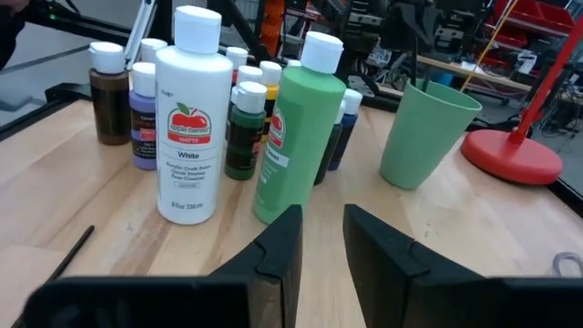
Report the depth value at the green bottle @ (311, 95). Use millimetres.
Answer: 202 mm
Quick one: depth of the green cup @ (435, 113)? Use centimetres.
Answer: 30.5 cm
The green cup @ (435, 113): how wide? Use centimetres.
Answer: 7.0 cm
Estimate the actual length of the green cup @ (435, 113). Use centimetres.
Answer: 13.3 cm
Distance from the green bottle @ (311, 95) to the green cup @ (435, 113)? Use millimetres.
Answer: 171 mm
